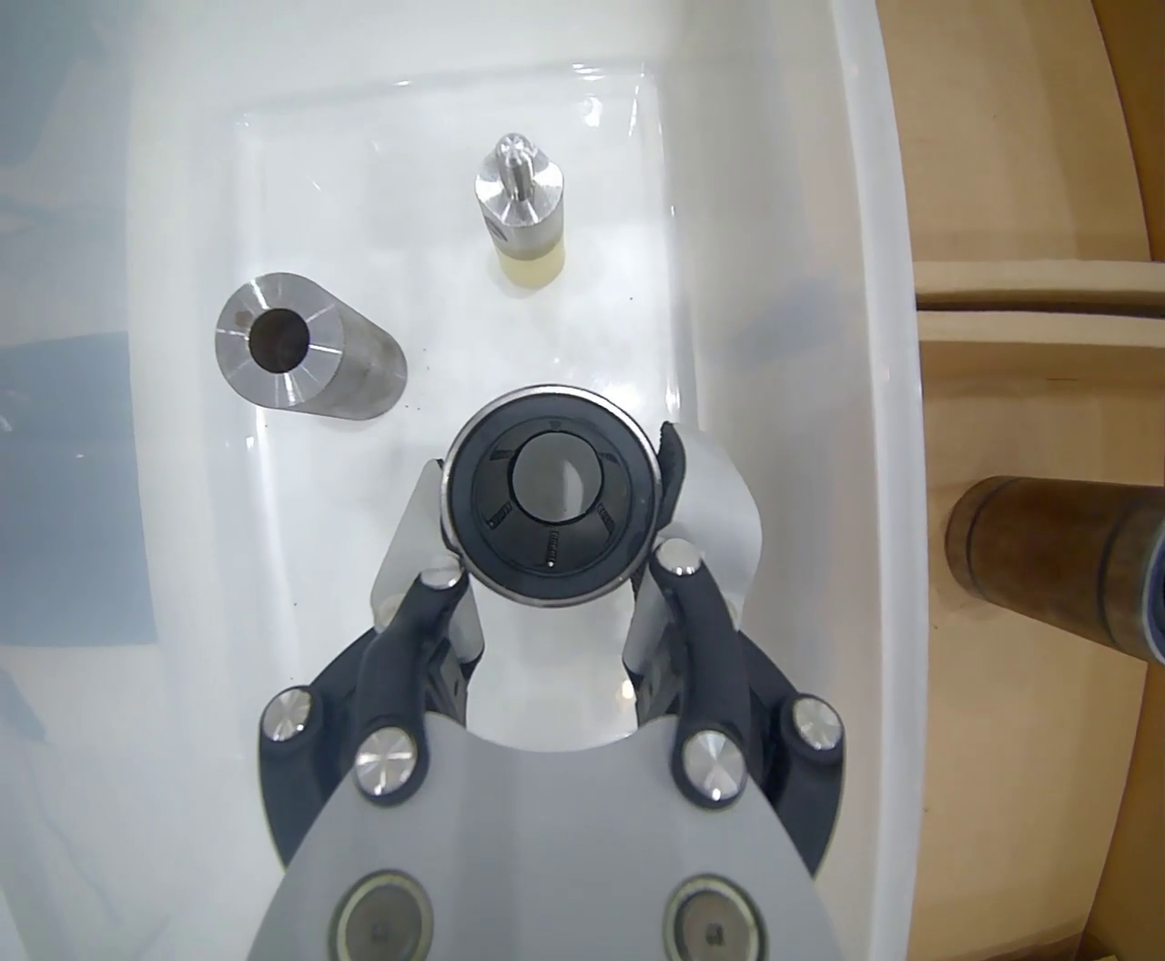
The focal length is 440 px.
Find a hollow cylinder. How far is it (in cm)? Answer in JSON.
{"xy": [309, 359], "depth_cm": 12.0}
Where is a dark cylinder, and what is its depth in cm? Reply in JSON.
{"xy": [1047, 556], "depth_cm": 12.9}
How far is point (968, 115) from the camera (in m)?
0.162
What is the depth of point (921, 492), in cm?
7.1
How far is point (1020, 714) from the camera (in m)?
0.173
